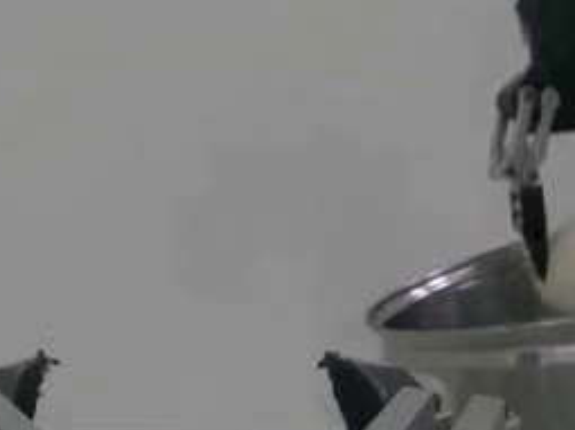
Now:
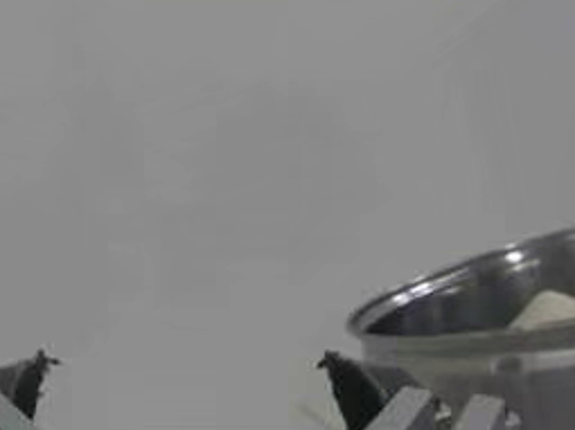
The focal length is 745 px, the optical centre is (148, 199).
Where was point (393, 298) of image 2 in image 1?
[410, 292]
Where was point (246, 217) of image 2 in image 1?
[261, 214]
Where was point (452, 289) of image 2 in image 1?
[469, 283]
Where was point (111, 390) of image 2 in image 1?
[128, 387]
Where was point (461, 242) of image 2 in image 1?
[475, 237]
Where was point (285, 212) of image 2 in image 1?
[299, 209]
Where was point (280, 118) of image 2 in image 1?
[294, 115]
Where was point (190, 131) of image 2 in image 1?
[205, 129]
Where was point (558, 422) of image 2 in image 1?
out of view
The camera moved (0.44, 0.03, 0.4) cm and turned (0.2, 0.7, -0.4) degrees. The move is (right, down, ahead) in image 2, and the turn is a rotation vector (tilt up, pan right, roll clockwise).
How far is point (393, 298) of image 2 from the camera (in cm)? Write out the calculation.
In image 1: (410, 292)
Lens distortion: small
Corrected for the turn = (410, 292) rotated by (-0.2, -0.7, 0.4) degrees = (399, 296)
Parallax in x = 399 − 393 = 6 px, too small to triangulate
Depth by eye ≈ 45.2 cm
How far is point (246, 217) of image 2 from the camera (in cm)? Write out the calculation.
In image 1: (261, 214)
Lens distortion: small
Corrected for the turn = (261, 214) rotated by (-0.2, -0.7, 0.4) degrees = (252, 217)
Parallax in x = 252 − 246 = 6 px, too small to triangulate
Depth by eye ≈ 54.6 cm
